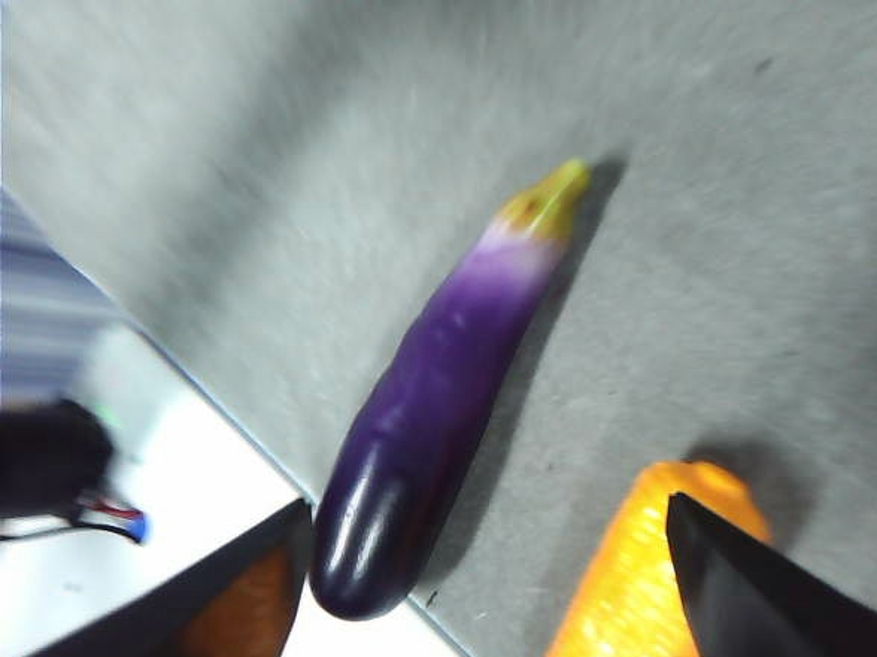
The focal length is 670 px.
If the robot must leave behind whichever item appears nearer the top of the photo, which of the eggplant at [434, 404] or the corn cob at [627, 611] does it take?
the corn cob
After rotating the image 180 degrees, would the eggplant at [434, 404] be shown higher than the corn cob at [627, 611]?
no
If someone blew on the corn cob at [627, 611] from the side facing the middle of the photo, which way would it drift in the image, left or right?
right
If you nudge a selection box from the corn cob at [627, 611] to the eggplant at [434, 404] on this image using arrow keys, do you press right or left?
left
